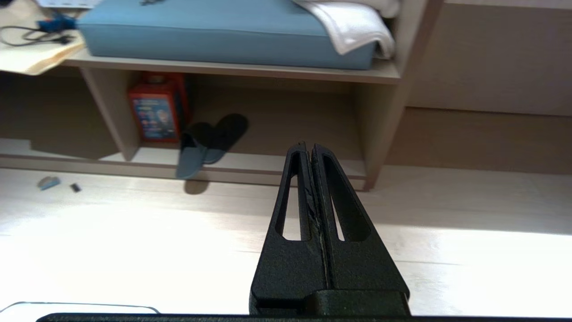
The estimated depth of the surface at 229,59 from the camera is twenty-nine inches.
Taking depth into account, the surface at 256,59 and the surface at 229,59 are three inches apart.
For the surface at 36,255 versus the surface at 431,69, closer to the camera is the surface at 36,255.
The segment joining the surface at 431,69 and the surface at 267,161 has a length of thirty-two inches.
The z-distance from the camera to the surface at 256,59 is twenty-nine inches.
